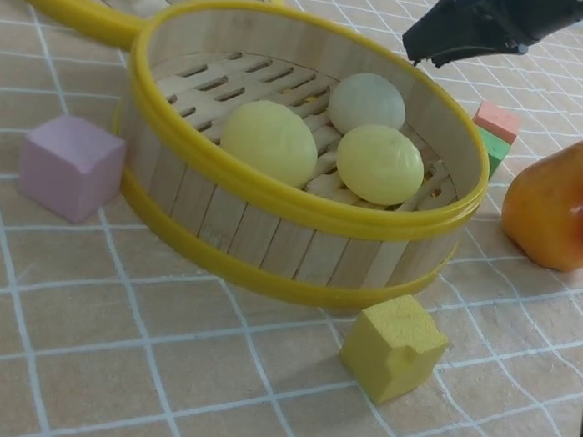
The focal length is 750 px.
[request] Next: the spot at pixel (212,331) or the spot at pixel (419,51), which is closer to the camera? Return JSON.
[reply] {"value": "spot at pixel (212,331)"}
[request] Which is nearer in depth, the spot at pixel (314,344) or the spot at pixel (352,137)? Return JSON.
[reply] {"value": "spot at pixel (314,344)"}
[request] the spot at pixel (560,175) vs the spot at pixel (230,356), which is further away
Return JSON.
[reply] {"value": "spot at pixel (560,175)"}
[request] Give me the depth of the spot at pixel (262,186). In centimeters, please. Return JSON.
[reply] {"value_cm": 36.6}
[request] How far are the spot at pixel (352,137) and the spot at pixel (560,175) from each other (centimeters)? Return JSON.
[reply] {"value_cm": 15.1}
